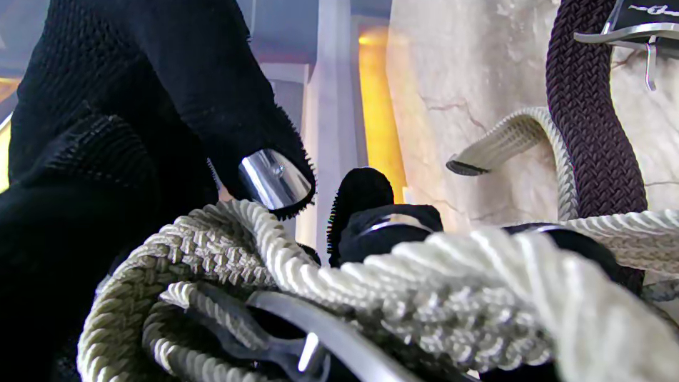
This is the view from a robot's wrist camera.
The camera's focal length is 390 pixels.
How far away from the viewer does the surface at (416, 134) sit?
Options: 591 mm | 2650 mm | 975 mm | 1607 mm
591 mm

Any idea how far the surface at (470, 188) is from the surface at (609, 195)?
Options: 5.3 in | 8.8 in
8.8 in

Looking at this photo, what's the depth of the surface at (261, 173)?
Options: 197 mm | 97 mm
97 mm

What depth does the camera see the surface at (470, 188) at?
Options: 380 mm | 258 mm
380 mm

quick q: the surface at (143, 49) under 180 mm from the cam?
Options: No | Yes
Yes

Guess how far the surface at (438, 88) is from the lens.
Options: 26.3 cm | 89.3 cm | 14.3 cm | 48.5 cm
48.5 cm

